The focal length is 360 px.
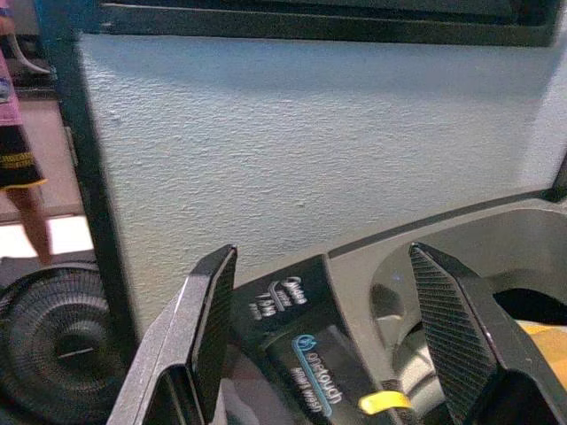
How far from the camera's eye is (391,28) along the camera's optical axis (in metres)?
0.409

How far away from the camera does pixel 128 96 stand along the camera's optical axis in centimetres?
35.5

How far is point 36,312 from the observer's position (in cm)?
68.0

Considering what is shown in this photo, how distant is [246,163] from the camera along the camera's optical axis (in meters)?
0.423

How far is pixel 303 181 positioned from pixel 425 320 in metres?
0.361

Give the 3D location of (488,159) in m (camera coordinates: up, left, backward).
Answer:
(0.076, -0.320, -0.548)

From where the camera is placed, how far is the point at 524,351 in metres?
0.070

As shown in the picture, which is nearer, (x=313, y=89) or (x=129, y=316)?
(x=313, y=89)

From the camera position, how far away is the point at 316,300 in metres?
0.246

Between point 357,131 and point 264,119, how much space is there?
0.125 meters

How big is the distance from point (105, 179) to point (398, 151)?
367 millimetres

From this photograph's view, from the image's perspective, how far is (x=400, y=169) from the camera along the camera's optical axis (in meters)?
0.501

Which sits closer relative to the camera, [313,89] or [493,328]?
[493,328]

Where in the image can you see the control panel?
[301, 359]

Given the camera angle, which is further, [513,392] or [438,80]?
[438,80]

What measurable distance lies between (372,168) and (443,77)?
14.9 cm

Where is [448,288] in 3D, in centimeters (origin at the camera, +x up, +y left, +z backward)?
(-2.0, -4.2, -8.8)

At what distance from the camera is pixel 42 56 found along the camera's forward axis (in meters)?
0.318
